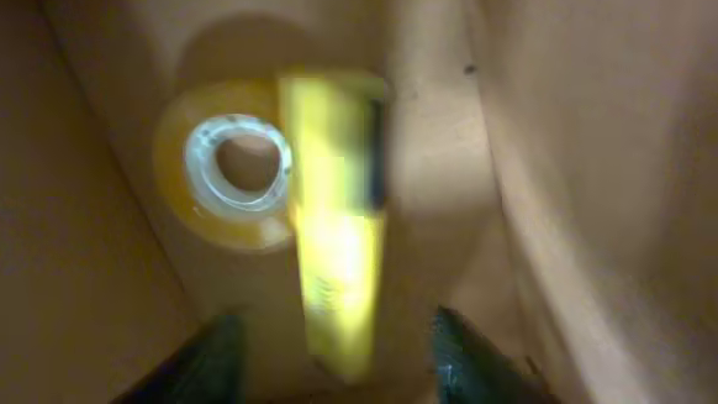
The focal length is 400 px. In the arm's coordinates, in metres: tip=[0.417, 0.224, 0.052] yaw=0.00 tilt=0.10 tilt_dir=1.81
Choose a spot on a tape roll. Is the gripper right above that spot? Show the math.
Tape roll: pixel (227, 111)
Spot straight below the gripper: (343, 251)
Offset right in the picture ≈ -0.038 m
Offset up in the picture ≈ 0.042 m
Picture right, in the arm's axes = (cos(yaw), sin(yaw)) = (cos(0.00), sin(0.00)) = (1.000, 0.000)
Picture up, in the arm's axes = (-sin(yaw), cos(yaw)) = (0.000, 1.000)
Move = offset right · picture right + offset up · picture up = -0.038 · (1.000, 0.000) + 0.042 · (0.000, 1.000) = (-0.038, 0.042) m
Goal = tip + move = (0.417, 0.224) + (-0.038, 0.042) = (0.379, 0.266) m
Length of the move = √((-0.038)² + 0.042²) = 0.057 m
Lined up (within 0.02 m)? 0.057 ≥ 0.02, so no
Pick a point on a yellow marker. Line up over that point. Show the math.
Yellow marker: pixel (332, 101)
Spot straight below the gripper: (343, 251)
Offset right in the picture ≈ -0.003 m
Offset up in the picture ≈ 0.048 m
Picture right, in the arm's axes = (cos(yaw), sin(yaw)) = (cos(0.00), sin(0.00)) = (1.000, 0.000)
Picture up, in the arm's axes = (-sin(yaw), cos(yaw)) = (0.000, 1.000)
Move = offset right · picture right + offset up · picture up = -0.003 · (1.000, 0.000) + 0.048 · (0.000, 1.000) = (-0.003, 0.048) m
Goal = tip + move = (0.417, 0.224) + (-0.003, 0.048) = (0.414, 0.272) m
Length of the move = √((-0.003)² + 0.048²) = 0.048 m
Lined up already (within 0.02 m)? 0.048 ≥ 0.02, so no
